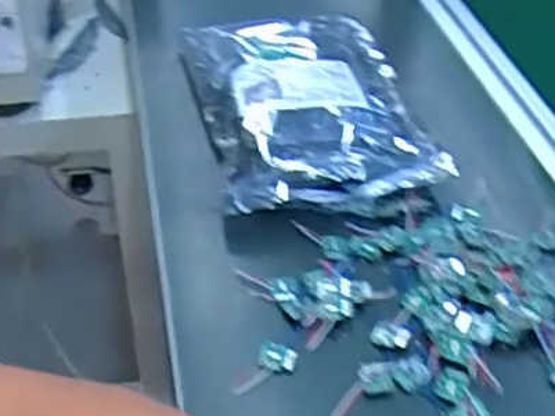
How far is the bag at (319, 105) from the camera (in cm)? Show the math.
Edge pixels: (180, 33), (457, 175)
Physical size ≈ 25.7 cm
Size in the image = √((457 − 180)² + (175 − 33)²) = 311 px
Focal length ≈ 790 px
Depth = focal length × physical size / size in the image = 790 × 25.7 / 311 = 65.3 cm
